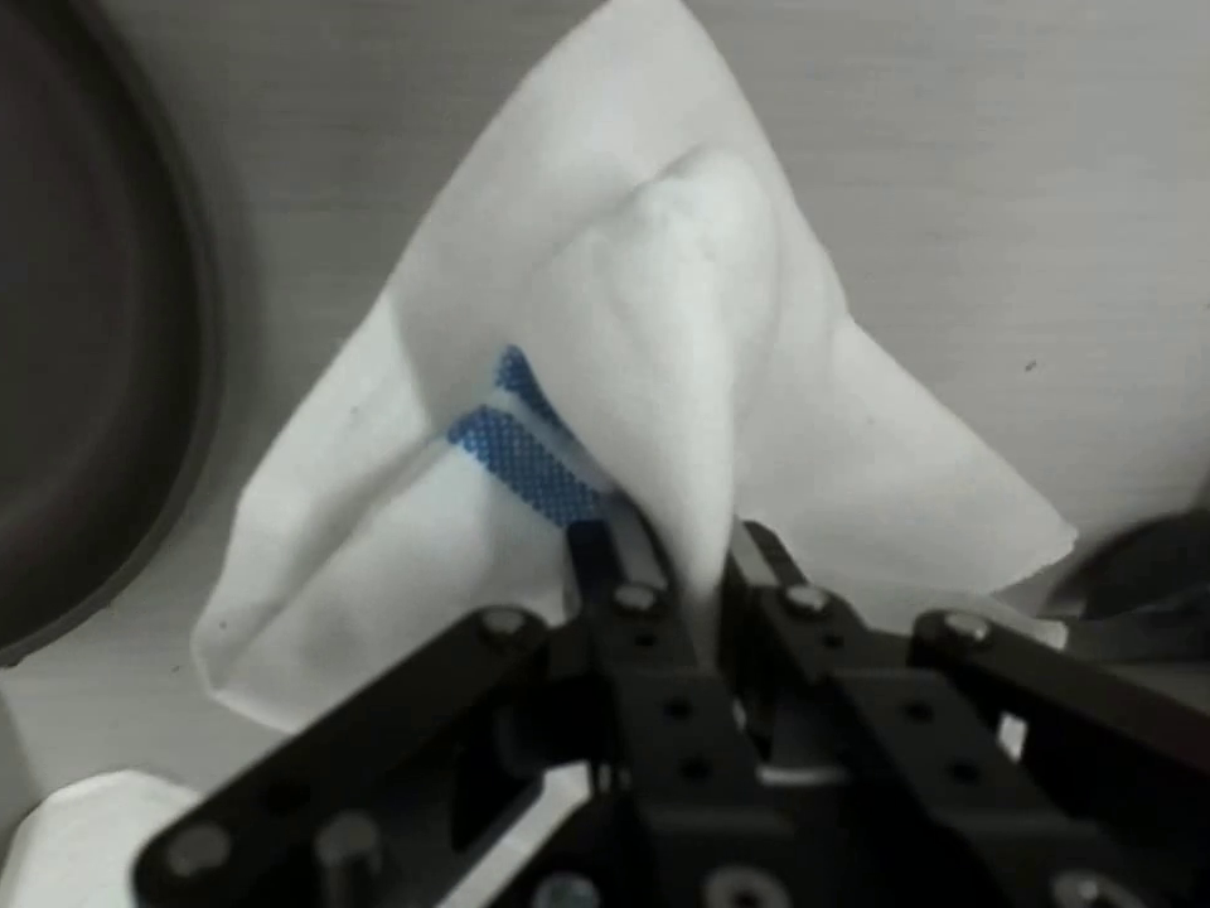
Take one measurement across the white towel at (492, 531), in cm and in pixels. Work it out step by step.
Real size: about 13.6 cm
Opposite edges: (246, 714), (836, 278)
Apparent size = sqrt((836 - 246)^2 + (714 - 278)^2) = 734 px
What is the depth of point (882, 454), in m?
0.174
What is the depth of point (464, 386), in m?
0.172
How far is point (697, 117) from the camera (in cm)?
15.8
